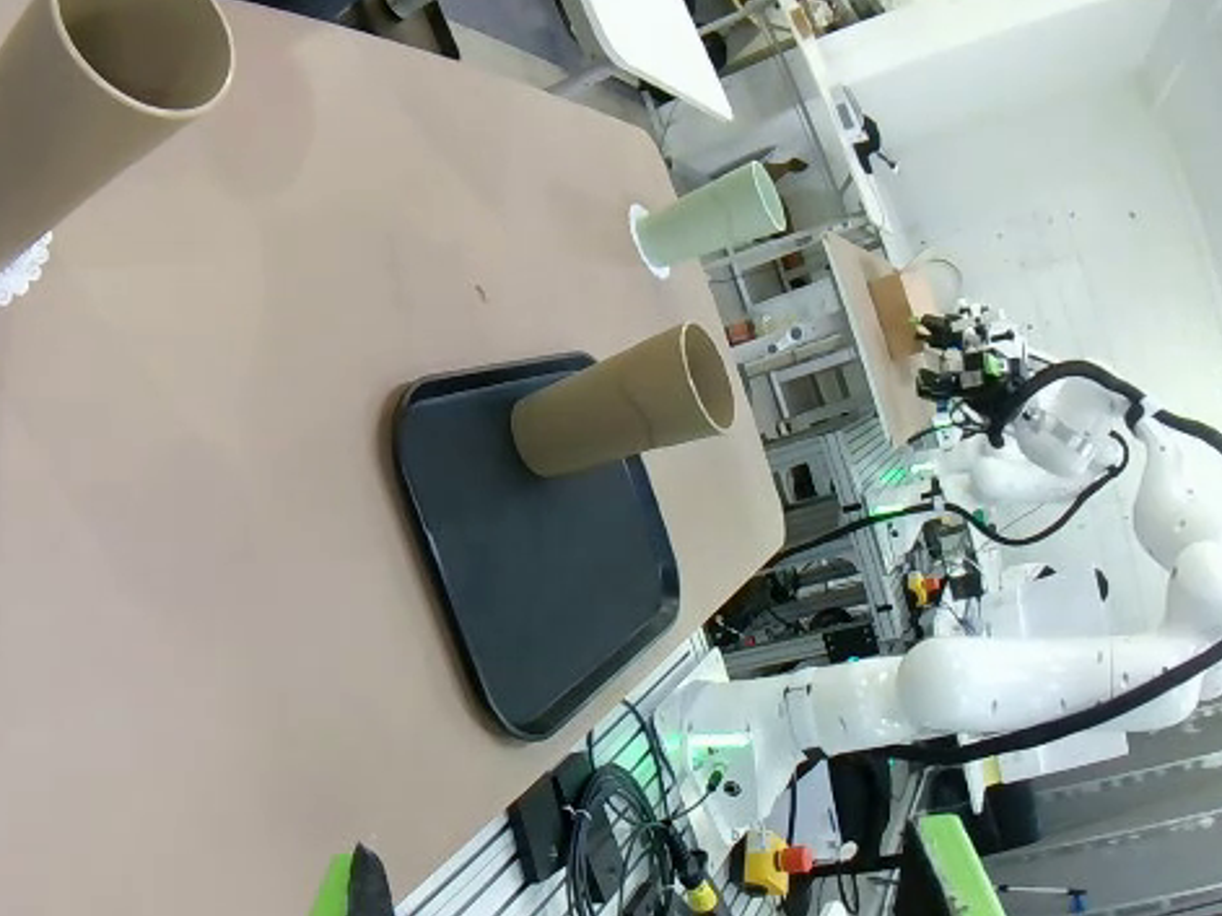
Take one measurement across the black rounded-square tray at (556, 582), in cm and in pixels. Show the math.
Physical span ≈ 26.5 cm
Opposite edges: (482, 369), (598, 689)
Apparent span = √((598 − 482)² + (689 − 369)²) = 340 px
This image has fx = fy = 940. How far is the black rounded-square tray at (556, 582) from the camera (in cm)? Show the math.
Depth = focal length × physical span / apparent span = 940 × 26.5 / 340 = 73.3 cm
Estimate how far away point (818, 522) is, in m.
2.687
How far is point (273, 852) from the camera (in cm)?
45.1
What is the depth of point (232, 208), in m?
0.516
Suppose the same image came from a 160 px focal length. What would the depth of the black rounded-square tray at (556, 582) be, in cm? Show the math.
Depth = focal length × physical span / apparent span = 160 × 26.5 / 340 = 12.5 cm
